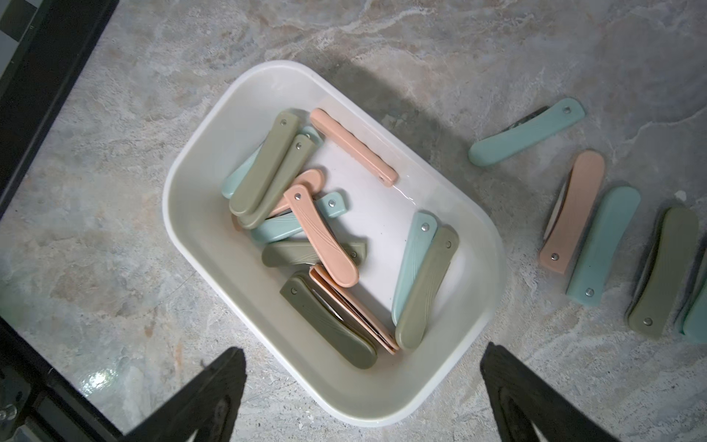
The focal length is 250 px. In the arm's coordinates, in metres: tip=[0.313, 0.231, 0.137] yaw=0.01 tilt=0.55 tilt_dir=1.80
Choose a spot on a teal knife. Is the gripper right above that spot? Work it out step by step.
Teal knife: pixel (619, 203)
Spot straight below the gripper: (378, 289)
Offset right in the image ≈ 0.197 m
Offset up in the image ≈ 0.073 m
Image right, in the arm's axes = (cos(yaw), sin(yaw)) = (cos(0.01), sin(0.01)) = (1.000, 0.010)
Image up, in the arm's axes = (-sin(yaw), cos(yaw)) = (-0.010, 1.000)
Move = offset right × image right + offset up × image up = 0.197 × (1.000, 0.010) + 0.073 × (-0.010, 1.000) = (0.196, 0.075) m
Target = tip + move = (0.313, 0.231) + (0.196, 0.075) = (0.509, 0.306) m
Distance to move = √(0.196² + 0.075²) = 0.210 m
Lined up (within 0.02 m)? 0.210 ≥ 0.02, so no
